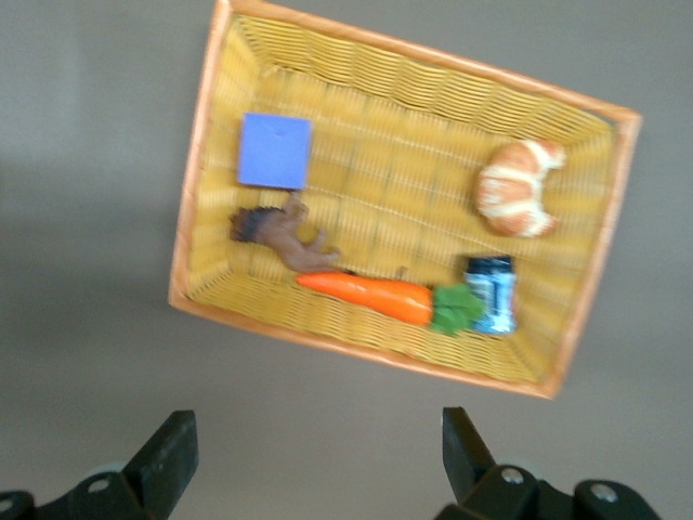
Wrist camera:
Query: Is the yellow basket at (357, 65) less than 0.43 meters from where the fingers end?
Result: yes
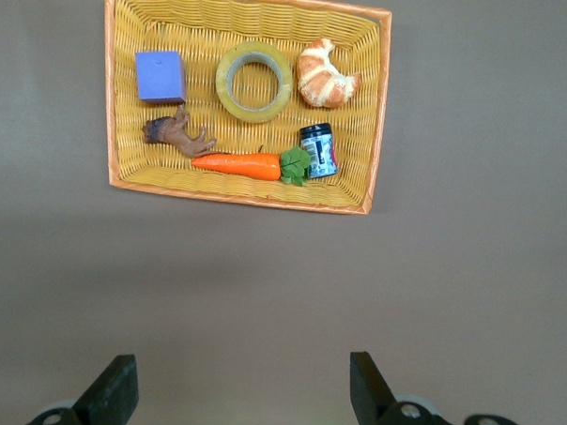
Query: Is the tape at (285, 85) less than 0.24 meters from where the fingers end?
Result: no
